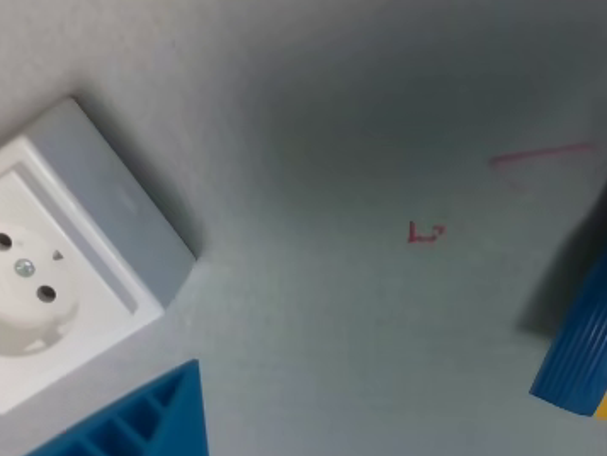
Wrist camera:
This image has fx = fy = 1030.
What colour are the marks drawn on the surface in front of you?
The marks are red.
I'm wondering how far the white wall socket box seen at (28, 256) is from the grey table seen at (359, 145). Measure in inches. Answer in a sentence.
The direct distance between the grey table seen at (359, 145) and the white wall socket box seen at (28, 256) works out to 4.1 inches.
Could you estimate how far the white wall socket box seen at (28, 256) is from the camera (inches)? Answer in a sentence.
In this image, the depth of the white wall socket box seen at (28, 256) is roughly 12.1 inches.
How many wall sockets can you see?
One
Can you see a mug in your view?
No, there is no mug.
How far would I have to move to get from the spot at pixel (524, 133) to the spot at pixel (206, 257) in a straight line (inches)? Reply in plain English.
Straight-line distance, the spot at pixel (524, 133) to the spot at pixel (206, 257): 4.3 inches.
